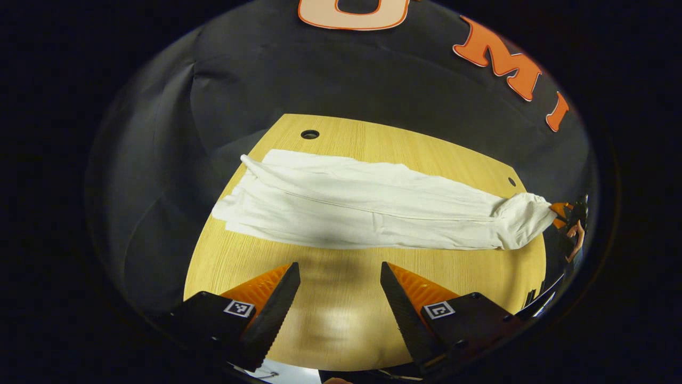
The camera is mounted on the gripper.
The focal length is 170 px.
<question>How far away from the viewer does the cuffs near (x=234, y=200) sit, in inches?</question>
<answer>12.2 in.</answer>
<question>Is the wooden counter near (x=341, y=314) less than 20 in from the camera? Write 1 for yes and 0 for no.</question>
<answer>1</answer>
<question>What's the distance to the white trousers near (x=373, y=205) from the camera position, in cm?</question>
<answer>33.9 cm.</answer>
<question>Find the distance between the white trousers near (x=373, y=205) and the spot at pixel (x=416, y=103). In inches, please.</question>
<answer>16.6 in.</answer>
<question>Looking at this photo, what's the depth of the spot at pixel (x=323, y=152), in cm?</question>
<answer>43.8 cm.</answer>
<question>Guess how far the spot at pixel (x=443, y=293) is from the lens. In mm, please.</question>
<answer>80 mm.</answer>
